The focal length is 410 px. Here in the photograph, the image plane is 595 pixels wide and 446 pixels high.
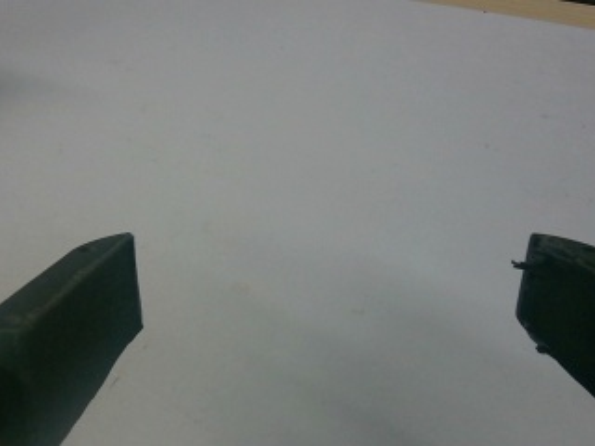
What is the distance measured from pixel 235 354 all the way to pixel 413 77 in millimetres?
237

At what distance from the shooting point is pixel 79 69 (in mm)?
334

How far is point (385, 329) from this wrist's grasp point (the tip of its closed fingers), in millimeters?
93

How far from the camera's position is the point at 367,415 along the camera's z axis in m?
0.166

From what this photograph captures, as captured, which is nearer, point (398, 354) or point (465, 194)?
point (398, 354)

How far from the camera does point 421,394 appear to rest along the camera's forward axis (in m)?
0.169

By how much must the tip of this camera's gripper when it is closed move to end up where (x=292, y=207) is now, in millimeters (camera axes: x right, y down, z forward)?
(-9, -16, 121)

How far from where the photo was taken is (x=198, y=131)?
278 millimetres

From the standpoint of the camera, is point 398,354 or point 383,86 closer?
point 398,354

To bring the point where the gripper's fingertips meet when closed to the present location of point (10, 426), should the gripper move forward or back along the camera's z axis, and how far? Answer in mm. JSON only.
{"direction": "back", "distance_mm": 53}

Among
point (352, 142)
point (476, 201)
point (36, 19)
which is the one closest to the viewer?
point (476, 201)

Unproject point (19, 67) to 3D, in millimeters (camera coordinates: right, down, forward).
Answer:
(-240, -134, 341)

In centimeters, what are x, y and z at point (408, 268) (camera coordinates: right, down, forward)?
(5.6, 2.3, 20.6)

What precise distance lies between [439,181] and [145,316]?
0.178 metres

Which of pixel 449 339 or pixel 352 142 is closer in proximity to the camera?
pixel 449 339

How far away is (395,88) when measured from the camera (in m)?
0.296

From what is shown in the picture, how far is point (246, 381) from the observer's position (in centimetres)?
17.6

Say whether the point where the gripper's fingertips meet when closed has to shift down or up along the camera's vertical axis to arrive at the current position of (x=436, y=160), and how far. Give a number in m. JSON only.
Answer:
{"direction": "up", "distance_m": 0.045}

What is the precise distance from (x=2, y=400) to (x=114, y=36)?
0.384 meters

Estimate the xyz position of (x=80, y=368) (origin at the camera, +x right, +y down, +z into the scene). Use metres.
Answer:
(-0.039, 0.026, 0.071)

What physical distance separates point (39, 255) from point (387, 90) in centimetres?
24.9

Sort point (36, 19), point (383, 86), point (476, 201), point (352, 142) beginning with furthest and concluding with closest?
point (36, 19), point (383, 86), point (352, 142), point (476, 201)

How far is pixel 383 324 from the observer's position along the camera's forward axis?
188 mm

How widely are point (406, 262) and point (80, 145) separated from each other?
9.02 inches

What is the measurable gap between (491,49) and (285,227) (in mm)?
232

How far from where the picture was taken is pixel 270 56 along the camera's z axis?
33.0 cm

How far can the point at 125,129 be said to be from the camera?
0.933 feet
